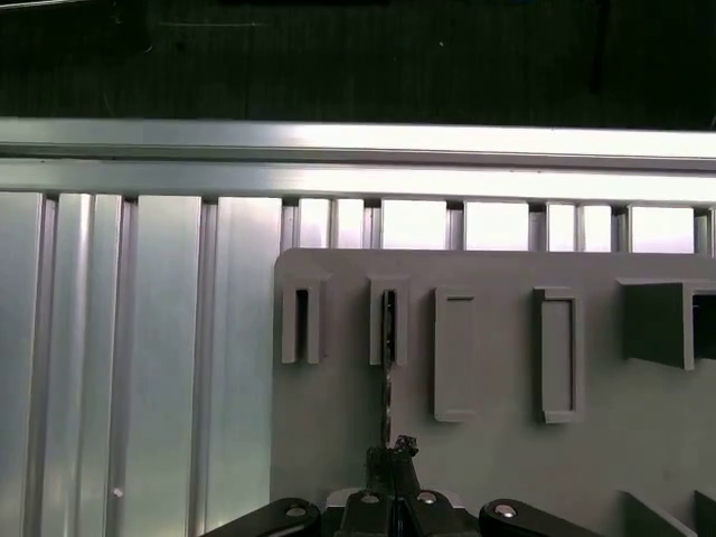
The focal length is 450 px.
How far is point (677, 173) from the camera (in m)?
0.212
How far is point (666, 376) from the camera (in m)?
0.202
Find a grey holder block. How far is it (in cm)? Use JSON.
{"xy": [669, 316], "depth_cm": 17.2}
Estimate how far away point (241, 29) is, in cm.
103.3
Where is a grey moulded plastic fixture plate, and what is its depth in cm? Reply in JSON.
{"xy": [548, 392], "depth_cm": 19.2}
